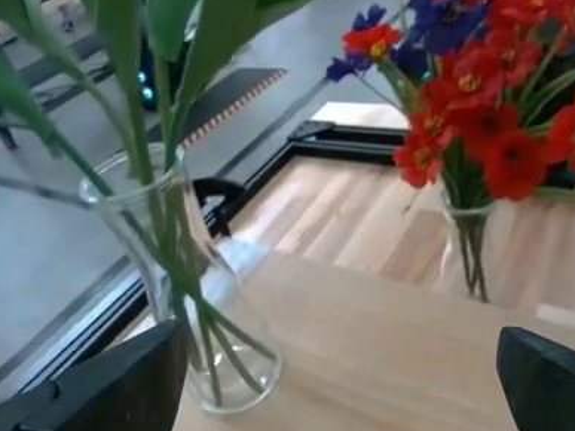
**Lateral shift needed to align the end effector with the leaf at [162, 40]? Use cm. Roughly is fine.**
Probably 6 centimetres to the left.

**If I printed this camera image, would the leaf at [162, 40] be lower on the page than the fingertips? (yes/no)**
No.

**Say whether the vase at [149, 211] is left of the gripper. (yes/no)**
Yes.

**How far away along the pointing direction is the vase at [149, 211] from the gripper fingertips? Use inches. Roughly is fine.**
The vase at [149, 211] is 4 inches ahead.

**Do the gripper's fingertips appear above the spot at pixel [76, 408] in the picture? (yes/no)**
Yes.

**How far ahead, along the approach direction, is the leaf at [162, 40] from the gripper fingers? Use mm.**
Around 96 millimetres forward.

